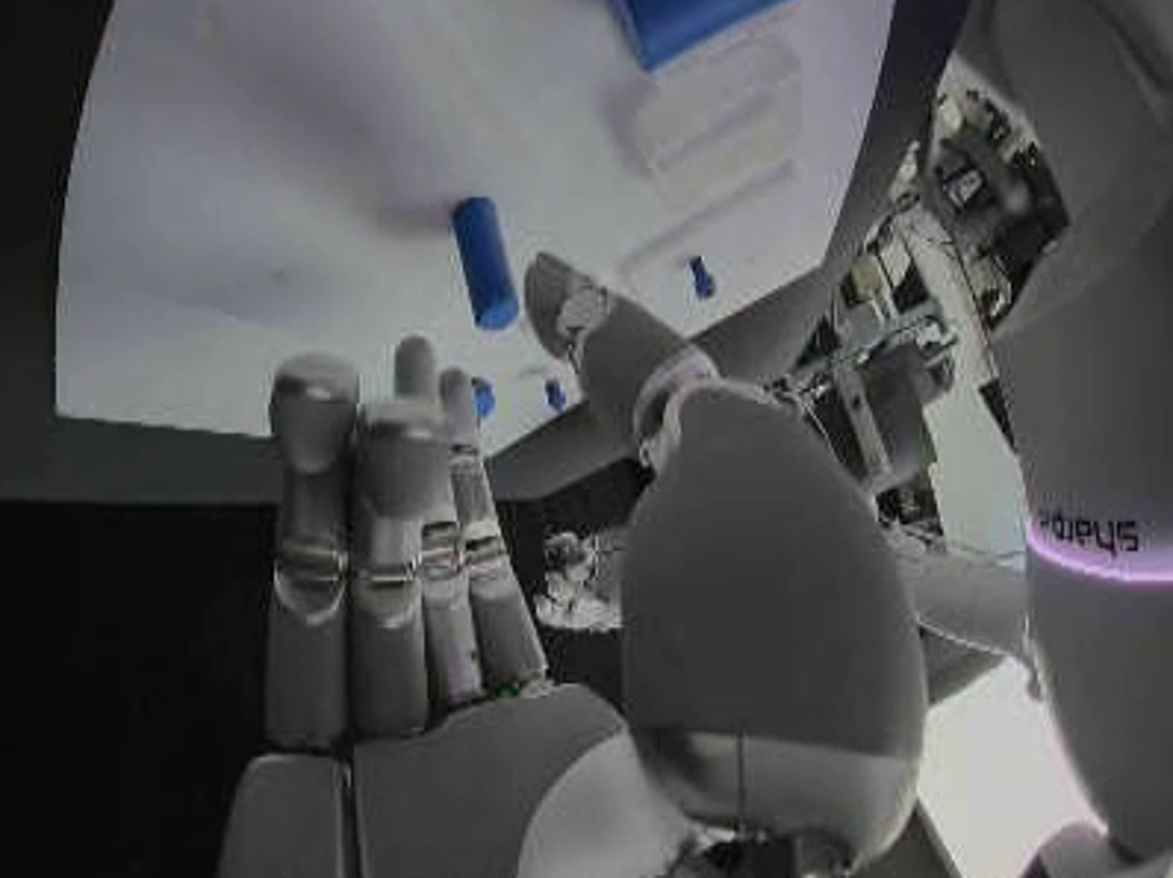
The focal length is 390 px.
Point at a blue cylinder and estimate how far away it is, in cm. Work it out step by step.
Location: (475, 219)
Edges: (469, 199), (501, 327)
Size in the image = sqrt((501 - 469)^2 + (327 - 199)^2) = 132 px
Real size ≈ 4.1 cm
Distance from the camera = focal length * real size / size in the image = 390 * 4.1 / 132 = 12.1 cm
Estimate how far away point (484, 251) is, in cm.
12.2
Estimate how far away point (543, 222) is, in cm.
16.4
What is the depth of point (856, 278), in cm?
110.4
